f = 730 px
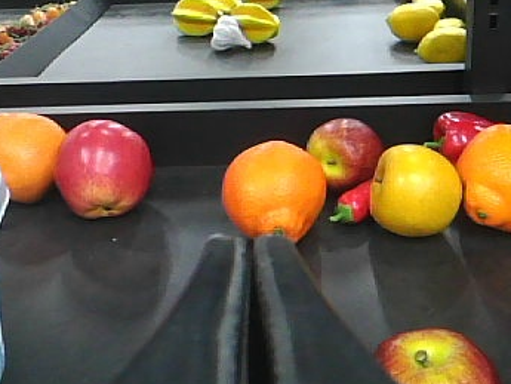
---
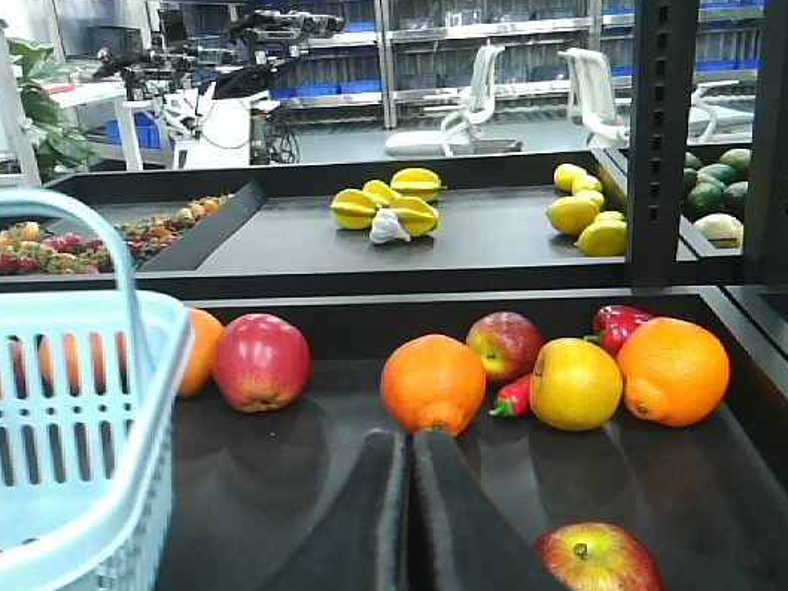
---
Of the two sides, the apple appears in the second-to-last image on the right.
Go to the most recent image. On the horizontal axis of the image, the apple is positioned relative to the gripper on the right.
